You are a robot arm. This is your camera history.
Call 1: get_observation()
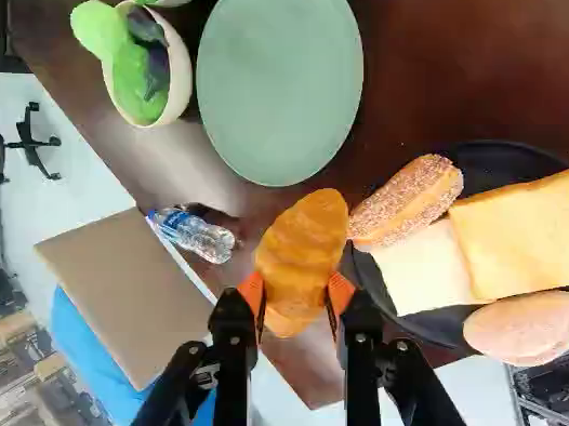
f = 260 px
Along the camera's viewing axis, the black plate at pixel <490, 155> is 0.262 meters out.
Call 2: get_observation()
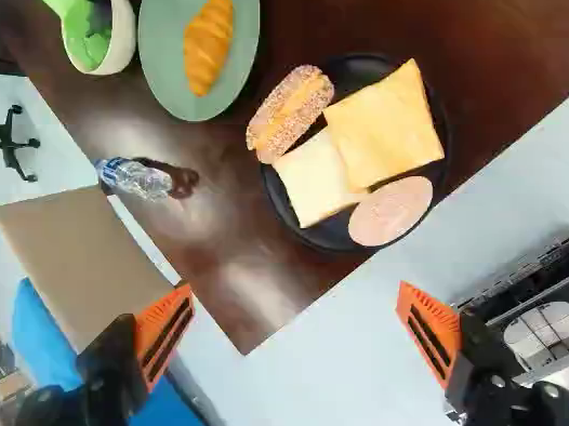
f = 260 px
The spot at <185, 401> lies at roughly 1.906 meters from the camera.
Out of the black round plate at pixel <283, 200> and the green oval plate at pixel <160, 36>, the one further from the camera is the green oval plate.
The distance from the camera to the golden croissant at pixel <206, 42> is 0.406 meters.
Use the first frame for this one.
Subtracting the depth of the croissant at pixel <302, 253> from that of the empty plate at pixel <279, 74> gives 0.201 meters.
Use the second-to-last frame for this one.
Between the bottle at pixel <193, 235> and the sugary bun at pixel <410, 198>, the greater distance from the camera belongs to the bottle.
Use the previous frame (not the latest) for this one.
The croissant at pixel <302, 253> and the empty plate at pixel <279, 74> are 0.288 meters apart.
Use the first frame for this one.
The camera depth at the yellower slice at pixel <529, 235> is 0.235 meters.
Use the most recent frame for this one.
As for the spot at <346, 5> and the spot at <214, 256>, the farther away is the spot at <214, 256>.
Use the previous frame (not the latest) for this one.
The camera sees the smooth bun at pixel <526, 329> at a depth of 0.232 meters.
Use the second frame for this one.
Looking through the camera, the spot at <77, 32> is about 0.463 meters away.
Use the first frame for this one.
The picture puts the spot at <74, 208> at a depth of 2.371 meters.
